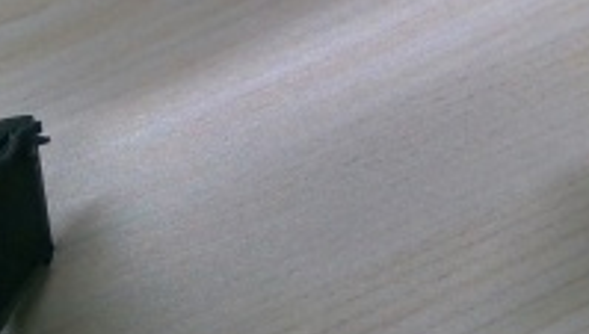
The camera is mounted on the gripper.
camera proximity the surface at (51, 7) vs the surface at (401, 311): The surface at (401, 311)
depth reading for the surface at (282, 90): 11 cm
the surface at (554, 60) distance to camera: 11 cm
d(the surface at (87, 243), the surface at (51, 7)): 5 cm
the surface at (371, 90) distance to camera: 11 cm
the surface at (401, 311) to the surface at (371, 90) straight line: 4 cm
the surface at (330, 196) depth estimate: 10 cm
estimated depth of the surface at (87, 243): 10 cm
